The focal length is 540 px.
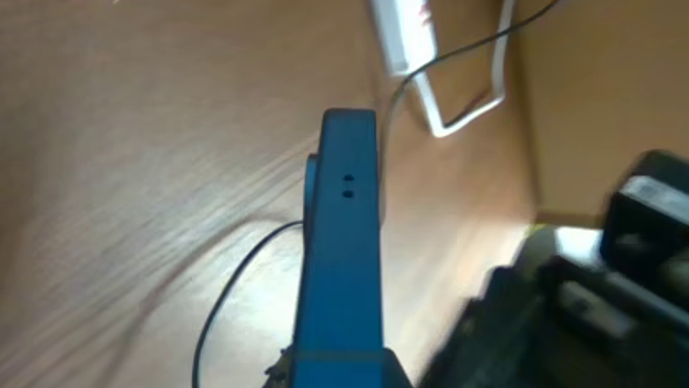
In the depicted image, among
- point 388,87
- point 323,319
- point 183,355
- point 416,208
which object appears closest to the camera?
point 323,319

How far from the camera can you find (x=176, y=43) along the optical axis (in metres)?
0.331

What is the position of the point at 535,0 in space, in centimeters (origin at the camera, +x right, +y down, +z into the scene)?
(29.9, -30.1, 82.7)

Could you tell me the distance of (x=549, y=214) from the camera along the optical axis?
3.243 ft

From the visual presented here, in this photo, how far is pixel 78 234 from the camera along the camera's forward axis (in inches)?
11.22

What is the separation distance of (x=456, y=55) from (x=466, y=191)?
6.81 inches

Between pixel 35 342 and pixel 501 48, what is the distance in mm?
705

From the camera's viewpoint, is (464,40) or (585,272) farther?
(464,40)

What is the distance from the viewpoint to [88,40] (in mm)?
285

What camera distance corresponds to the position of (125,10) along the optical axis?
30.1cm

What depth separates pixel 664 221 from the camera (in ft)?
0.524

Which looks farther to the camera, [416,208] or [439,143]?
[439,143]

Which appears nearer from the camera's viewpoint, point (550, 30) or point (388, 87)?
point (388, 87)

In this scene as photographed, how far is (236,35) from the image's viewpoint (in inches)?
14.53

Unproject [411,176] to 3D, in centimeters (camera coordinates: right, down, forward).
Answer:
(7.2, -1.9, 57.5)

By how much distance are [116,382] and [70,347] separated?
0.037 metres

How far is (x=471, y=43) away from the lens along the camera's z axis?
69.1cm

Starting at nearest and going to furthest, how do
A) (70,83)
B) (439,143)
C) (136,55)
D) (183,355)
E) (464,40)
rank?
(70,83), (136,55), (183,355), (439,143), (464,40)

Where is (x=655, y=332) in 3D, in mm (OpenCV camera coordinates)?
(106, 47, 181)

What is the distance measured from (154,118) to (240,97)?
0.234 feet

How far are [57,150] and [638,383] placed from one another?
11.01 inches

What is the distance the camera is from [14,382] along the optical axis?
0.261 m

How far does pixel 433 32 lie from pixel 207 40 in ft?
1.074
